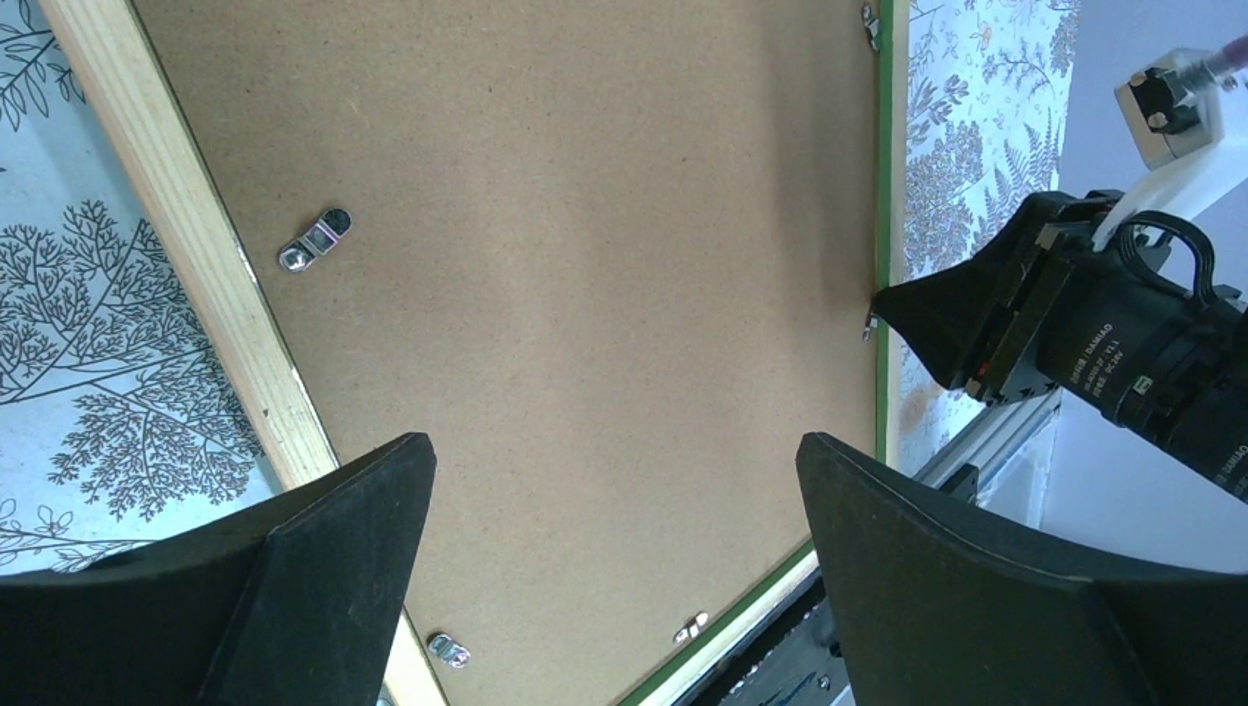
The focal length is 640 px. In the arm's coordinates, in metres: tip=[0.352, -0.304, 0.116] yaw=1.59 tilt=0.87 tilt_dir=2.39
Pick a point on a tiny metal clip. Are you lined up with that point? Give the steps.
Tiny metal clip: pixel (314, 243)
Where the gripper would land, going straight down: (444, 351)
Offset right in the image ≈ -0.037 m
Offset up in the image ≈ 0.041 m
Image right, in the arm's axes = (cos(yaw), sin(yaw)) = (cos(1.59), sin(1.59)) = (-0.019, 1.000)
Image up, in the arm's axes = (-sin(yaw), cos(yaw)) = (-1.000, -0.019)
Move = offset right × image right + offset up × image up = -0.037 × (-0.019, 1.000) + 0.041 × (-1.000, -0.019) = (-0.040, -0.038) m
Target = tip + move = (0.352, -0.304) + (-0.040, -0.038) = (0.312, -0.342) m
Length of the move = √((-0.040)² + (-0.038)²) = 0.055 m
Lined up (within 0.02 m)? 0.055 ≥ 0.02, so no
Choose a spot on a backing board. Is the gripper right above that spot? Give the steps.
Backing board: pixel (579, 308)
Where the gripper would land, going straight down: (444, 351)
Offset right in the image ≈ 0.055 m
Offset up in the image ≈ 0.009 m
Image right, in the arm's axes = (cos(yaw), sin(yaw)) = (cos(1.59), sin(1.59)) = (-0.019, 1.000)
Image up, in the arm's axes = (-sin(yaw), cos(yaw)) = (-1.000, -0.019)
Move = offset right × image right + offset up × image up = 0.055 × (-0.019, 1.000) + 0.009 × (-1.000, -0.019) = (-0.010, 0.055) m
Target = tip + move = (0.352, -0.304) + (-0.010, 0.055) = (0.342, -0.249) m
Length of the move = √((-0.010)² + 0.055²) = 0.056 m
Lined up (within 0.02 m)? 0.056 ≥ 0.02, so no
